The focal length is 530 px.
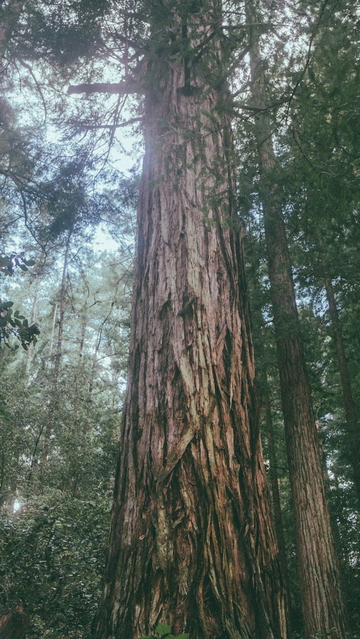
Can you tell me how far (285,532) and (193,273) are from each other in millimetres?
10604

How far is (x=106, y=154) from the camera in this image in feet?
22.2

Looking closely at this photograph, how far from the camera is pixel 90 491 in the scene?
35.5 feet

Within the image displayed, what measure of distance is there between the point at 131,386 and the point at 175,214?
4.07 ft

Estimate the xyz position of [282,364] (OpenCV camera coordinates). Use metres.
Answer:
(1.54, 0.69, 7.82)

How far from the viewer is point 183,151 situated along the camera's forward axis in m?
3.77

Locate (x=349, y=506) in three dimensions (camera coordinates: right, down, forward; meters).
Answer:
(4.15, 4.61, 12.65)

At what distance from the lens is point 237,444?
2.95 m

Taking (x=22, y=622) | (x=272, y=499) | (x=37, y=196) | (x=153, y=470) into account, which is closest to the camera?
(x=22, y=622)

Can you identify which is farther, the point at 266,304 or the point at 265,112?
the point at 266,304

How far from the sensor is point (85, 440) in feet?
46.0

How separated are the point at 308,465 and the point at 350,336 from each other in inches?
129

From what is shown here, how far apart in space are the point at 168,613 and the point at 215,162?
8.87ft

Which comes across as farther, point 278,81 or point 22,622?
point 278,81

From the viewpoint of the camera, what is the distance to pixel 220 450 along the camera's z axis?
9.38 feet

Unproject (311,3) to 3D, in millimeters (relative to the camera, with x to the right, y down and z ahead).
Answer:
(841, -2008, 3488)

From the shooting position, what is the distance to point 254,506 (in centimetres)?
283

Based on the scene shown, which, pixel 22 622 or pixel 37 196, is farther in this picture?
pixel 37 196

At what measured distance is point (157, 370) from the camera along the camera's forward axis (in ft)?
10.2

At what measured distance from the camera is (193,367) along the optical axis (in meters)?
3.08

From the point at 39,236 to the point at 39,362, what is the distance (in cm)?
1460

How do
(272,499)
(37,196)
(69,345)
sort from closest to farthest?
1. (37,196)
2. (272,499)
3. (69,345)

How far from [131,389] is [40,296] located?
34085 mm
